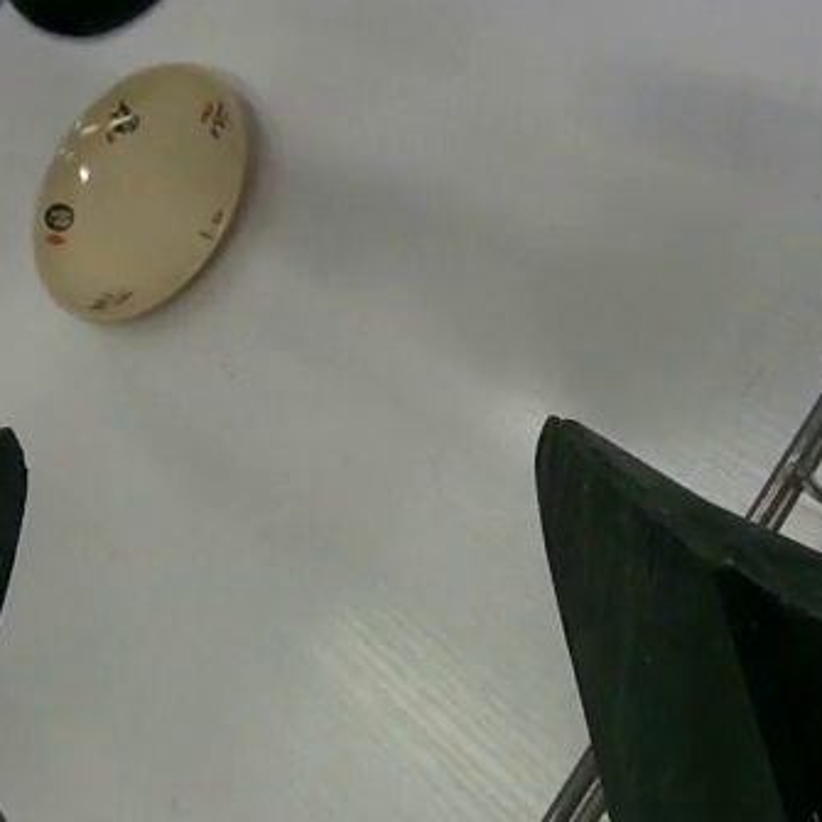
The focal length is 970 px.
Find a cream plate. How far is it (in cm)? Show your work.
Location: (143, 187)
Edge pixels: (79, 316), (202, 70)
Size in the image = √((202 - 79)² + (316 - 70)²) = 275 px
Physical size ≈ 15.0 cm
Distance = focal length × physical size / size in the image = 970 × 15.0 / 275 = 52.9 cm
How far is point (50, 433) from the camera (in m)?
0.525
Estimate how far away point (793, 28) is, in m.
0.370
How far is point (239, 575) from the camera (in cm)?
43.2
